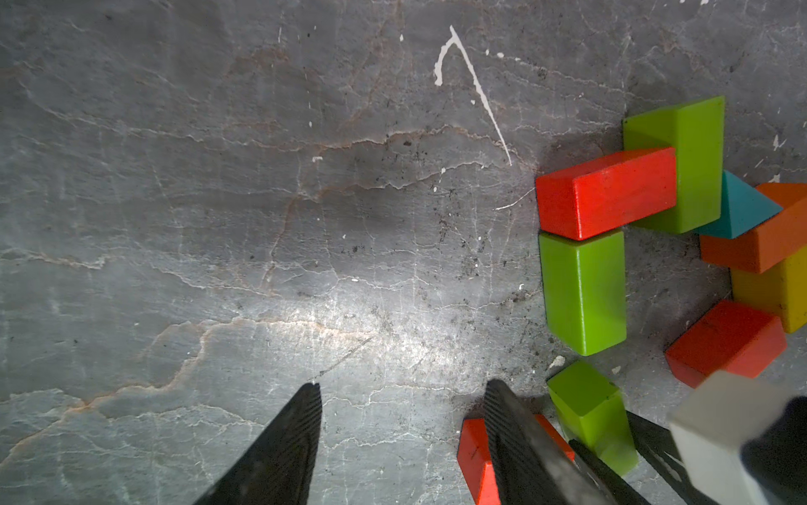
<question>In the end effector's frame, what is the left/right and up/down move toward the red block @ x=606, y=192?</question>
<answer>98 millimetres right, 47 millimetres up.</answer>
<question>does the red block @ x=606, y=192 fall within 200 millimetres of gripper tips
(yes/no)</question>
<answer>Yes.</answer>
